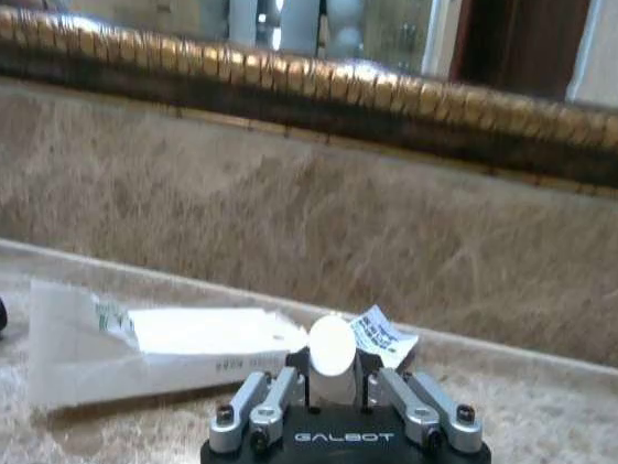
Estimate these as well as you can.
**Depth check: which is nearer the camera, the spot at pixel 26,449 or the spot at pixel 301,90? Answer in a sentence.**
Checking the spot at pixel 26,449 against the spot at pixel 301,90, the one with less depth is the spot at pixel 26,449.

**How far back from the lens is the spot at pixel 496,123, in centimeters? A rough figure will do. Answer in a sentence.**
The range from the camera to the spot at pixel 496,123 is 30 cm.

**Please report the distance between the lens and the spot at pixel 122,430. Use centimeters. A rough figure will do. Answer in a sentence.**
The distance from the camera to the spot at pixel 122,430 is 21 cm.

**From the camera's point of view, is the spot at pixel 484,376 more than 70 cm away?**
no

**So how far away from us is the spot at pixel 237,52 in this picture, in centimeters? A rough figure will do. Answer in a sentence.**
Along the camera's viewing axis, the spot at pixel 237,52 is 32 cm out.

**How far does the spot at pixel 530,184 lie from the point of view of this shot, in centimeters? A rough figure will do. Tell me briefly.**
The depth of the spot at pixel 530,184 is 32 cm.

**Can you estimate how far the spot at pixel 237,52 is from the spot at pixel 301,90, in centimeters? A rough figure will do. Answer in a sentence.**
A string stretched from the spot at pixel 301,90 to the spot at pixel 237,52 would measure 6 cm.

